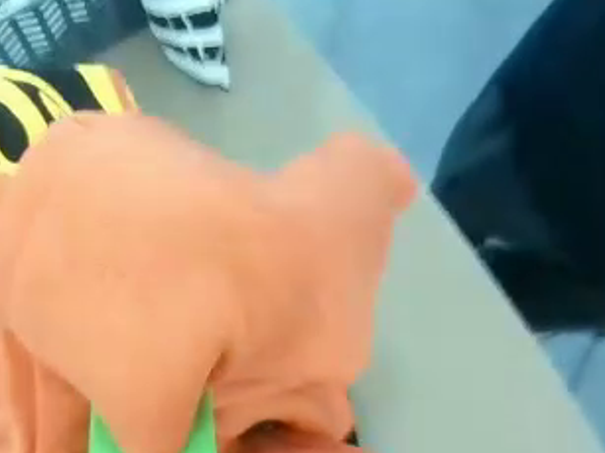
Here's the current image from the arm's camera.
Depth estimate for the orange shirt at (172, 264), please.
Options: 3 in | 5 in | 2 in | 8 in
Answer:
5 in
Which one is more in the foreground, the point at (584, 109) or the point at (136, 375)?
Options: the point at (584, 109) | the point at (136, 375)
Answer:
the point at (136, 375)
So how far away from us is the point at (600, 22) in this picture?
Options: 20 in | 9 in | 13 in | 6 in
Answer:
20 in
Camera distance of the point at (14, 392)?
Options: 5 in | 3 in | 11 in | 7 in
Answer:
5 in
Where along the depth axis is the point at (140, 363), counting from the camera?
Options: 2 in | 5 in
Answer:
5 in
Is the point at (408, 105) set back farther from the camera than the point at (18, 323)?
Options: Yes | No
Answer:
Yes
